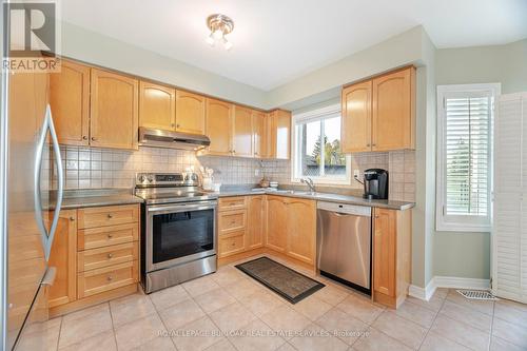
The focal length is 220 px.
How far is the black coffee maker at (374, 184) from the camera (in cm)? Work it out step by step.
Edges: (375, 168), (375, 199)
Real size ≈ 34.2 cm
Size in the image = 199 - 168 = 31 px
Depth = focal length · real size / size in the image = 220 · 34.2 / 31 = 242.7 cm
